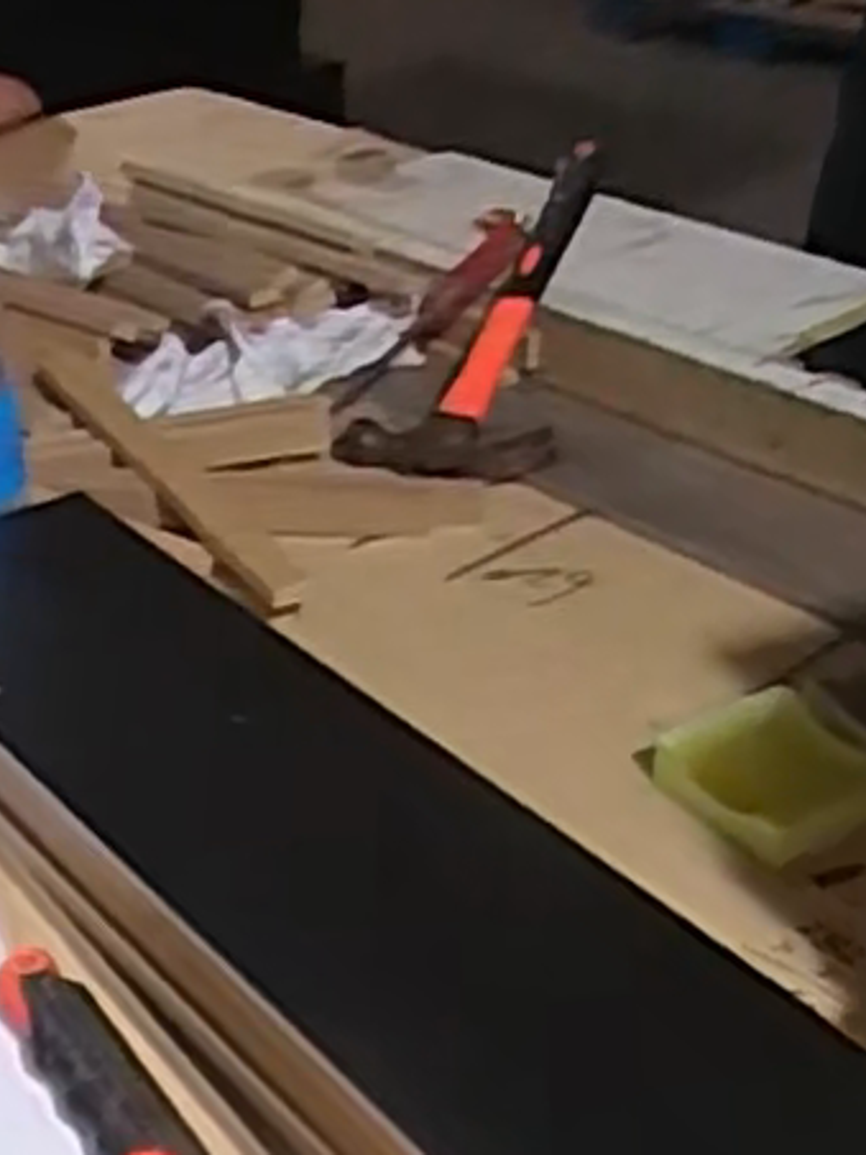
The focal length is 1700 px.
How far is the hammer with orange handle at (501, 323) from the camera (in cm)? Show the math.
Edge pixels: (599, 146), (341, 462)
True size ≈ 22.2 cm
Apparent size = sqrt((599 - 341)^2 + (462 - 146)^2) = 408 px
Depth = focal length * true size / apparent size = 1700 * 22.2 / 408 = 92.5 cm
